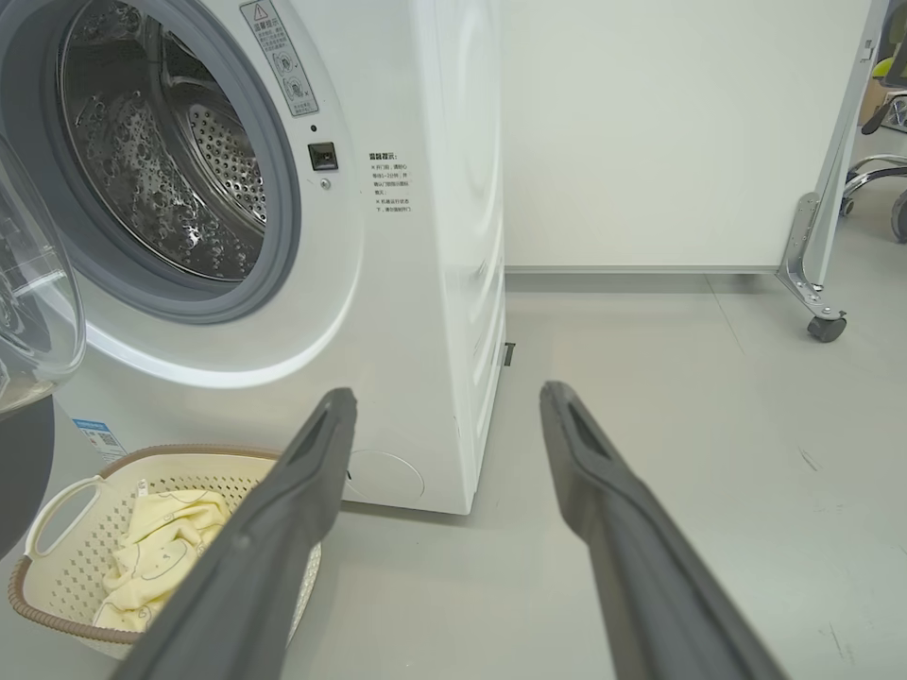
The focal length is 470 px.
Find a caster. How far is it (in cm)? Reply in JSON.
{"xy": [826, 329], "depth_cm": 84.0}
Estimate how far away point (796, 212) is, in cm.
90.7
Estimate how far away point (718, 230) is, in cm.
94.7
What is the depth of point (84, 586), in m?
0.512
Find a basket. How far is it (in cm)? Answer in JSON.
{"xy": [58, 593], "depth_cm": 48.0}
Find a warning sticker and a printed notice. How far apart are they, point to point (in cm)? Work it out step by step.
Warning sticker: pixel (288, 67), depth ≈ 34.7 cm
Printed notice: pixel (389, 171), depth ≈ 36.0 cm
Gap in the image plane ≈ 10.4 cm
Depth gap = 36.0 - 34.7 = 1.3 cm
Straight-line distance = √(gap in the image plane² + depth gap²) = √(10.4² + 1.3²) = 10.5 cm
